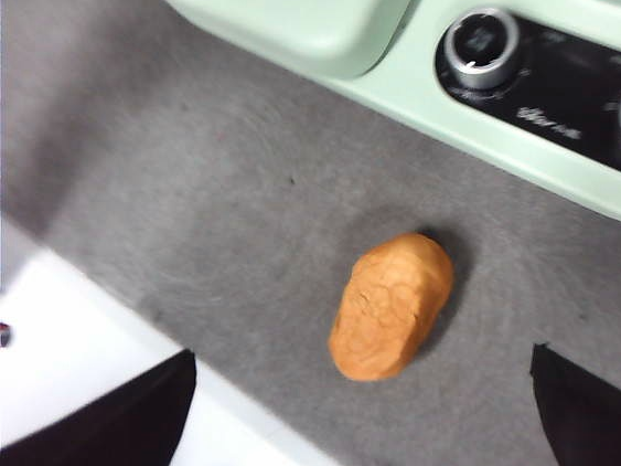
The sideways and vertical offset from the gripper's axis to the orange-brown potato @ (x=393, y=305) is 2 centimetres to the right and 5 centimetres down.
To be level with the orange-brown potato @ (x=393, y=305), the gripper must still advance 13 centimetres.
